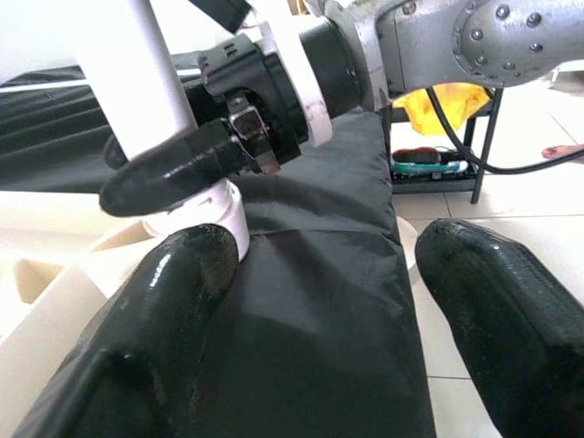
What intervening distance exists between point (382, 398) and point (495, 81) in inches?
6.06

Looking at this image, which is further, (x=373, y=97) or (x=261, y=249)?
(x=261, y=249)

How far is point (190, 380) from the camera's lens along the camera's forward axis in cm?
7.0

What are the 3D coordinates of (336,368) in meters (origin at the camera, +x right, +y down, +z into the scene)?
(0.021, 0.077, 0.186)

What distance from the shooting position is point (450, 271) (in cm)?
8.4

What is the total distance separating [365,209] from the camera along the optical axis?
276mm

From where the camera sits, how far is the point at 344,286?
225mm

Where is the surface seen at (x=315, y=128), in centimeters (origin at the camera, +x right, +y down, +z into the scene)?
(0.9, -3.9, 16.8)

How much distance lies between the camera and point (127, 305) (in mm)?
63

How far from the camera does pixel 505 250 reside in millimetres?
72

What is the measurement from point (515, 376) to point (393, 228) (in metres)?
0.198

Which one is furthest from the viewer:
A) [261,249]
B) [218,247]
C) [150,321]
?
[261,249]

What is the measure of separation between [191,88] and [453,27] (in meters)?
0.124

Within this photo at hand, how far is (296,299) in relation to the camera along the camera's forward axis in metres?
0.224

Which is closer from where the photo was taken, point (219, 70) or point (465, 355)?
point (465, 355)

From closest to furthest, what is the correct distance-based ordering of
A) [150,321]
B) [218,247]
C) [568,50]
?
1. [150,321]
2. [218,247]
3. [568,50]

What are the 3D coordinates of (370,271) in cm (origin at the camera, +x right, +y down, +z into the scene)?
(4.7, 3.5, 23.1)

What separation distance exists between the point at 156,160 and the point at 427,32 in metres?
0.130

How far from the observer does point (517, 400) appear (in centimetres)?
6.4

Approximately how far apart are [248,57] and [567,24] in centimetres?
12.7

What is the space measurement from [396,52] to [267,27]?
0.059 m

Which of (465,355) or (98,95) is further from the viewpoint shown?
(98,95)

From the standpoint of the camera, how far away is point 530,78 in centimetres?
16.5
